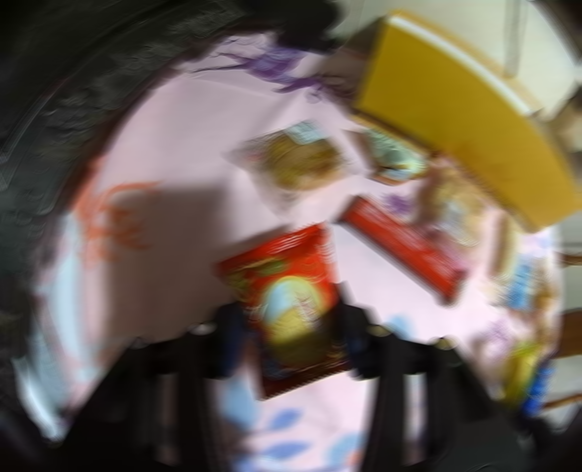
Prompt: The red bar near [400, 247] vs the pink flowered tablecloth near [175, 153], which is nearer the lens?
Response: red bar

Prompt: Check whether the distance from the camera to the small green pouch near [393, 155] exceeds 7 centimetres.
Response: yes

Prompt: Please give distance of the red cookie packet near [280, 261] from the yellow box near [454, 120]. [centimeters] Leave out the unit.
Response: 20.3

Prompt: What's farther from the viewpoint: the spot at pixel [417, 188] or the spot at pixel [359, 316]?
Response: spot at pixel [417, 188]

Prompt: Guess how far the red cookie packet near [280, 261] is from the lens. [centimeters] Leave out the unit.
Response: 10.7

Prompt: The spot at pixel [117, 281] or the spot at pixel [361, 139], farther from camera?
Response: spot at pixel [361, 139]

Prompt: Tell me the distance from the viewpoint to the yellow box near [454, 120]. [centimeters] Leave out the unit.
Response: 14.8

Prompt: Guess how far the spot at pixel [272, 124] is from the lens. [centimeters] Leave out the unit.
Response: 20.2

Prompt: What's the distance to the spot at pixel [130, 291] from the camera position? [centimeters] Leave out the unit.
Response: 13.5

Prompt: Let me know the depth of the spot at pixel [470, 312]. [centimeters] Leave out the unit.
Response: 14.9

